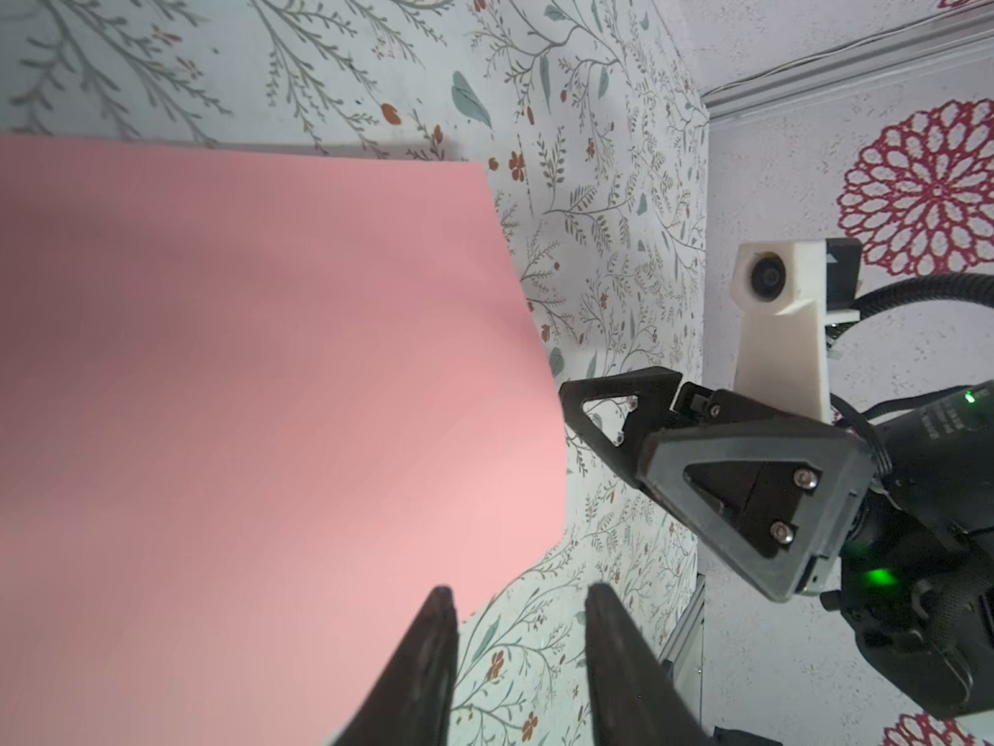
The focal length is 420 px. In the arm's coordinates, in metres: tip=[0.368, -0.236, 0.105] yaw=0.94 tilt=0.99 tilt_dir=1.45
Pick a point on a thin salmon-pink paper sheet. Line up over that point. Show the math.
Thin salmon-pink paper sheet: pixel (264, 433)
Going straight down, the gripper lands at: (301, 511)
Gap right in the image ≈ -0.011 m
Gap up in the image ≈ 0.028 m
Image right, in the arm's axes = (cos(yaw), sin(yaw)) = (cos(0.94), sin(0.94)) = (0.590, 0.808)
Image up, in the arm's axes = (-sin(yaw), cos(yaw)) = (-0.808, 0.590)
Move = gap right × image right + gap up × image up = -0.011 × (0.590, 0.808) + 0.028 × (-0.808, 0.590) = (-0.029, 0.008) m
Target = tip + move = (0.368, -0.236) + (-0.029, 0.008) = (0.339, -0.228) m
Length of the move = √((-0.029)² + 0.008²) = 0.030 m
Already lined up (within 0.02 m)? 0.030 ≥ 0.02, so no
